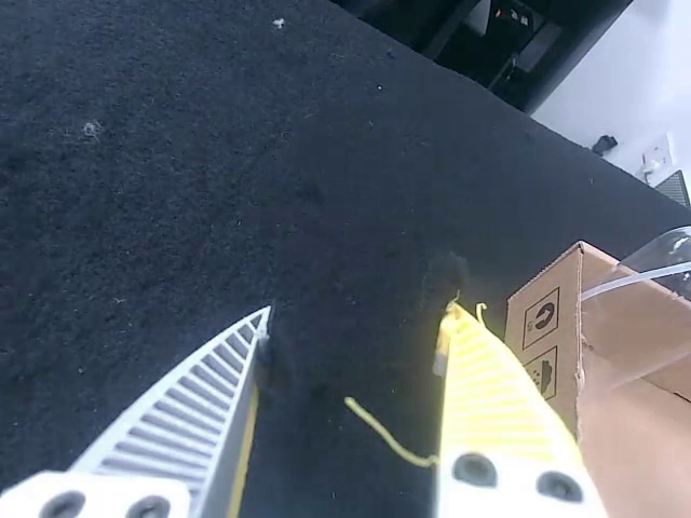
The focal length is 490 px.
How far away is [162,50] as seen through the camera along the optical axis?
26.7 centimetres

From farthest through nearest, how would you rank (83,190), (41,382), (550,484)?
(83,190)
(41,382)
(550,484)

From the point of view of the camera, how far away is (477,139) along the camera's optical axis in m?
0.32

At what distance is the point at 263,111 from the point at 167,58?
5.8 cm

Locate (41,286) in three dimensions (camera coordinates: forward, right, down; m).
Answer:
(0.176, -0.104, 0.013)

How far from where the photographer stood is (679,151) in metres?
1.22

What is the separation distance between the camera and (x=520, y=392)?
3.88 inches

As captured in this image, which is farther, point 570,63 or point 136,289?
point 570,63

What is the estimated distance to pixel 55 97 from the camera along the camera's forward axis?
226 mm

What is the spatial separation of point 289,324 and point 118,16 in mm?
199

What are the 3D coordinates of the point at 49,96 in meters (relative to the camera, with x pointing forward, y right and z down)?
(0.225, -0.129, -0.071)

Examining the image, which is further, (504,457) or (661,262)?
(661,262)

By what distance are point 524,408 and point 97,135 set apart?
0.21 metres

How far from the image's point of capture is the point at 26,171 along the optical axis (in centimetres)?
20.0

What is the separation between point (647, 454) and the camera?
0.23 metres

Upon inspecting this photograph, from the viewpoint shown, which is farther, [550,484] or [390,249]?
[390,249]

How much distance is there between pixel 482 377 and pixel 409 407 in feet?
0.33

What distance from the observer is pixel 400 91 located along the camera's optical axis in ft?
1.05

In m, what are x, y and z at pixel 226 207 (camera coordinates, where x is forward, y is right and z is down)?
(0.224, -0.049, -0.020)

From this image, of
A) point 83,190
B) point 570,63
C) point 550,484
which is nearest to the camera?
point 550,484

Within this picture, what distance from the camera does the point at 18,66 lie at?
229mm

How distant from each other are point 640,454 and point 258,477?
0.18 metres

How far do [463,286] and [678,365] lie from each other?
4.25 inches
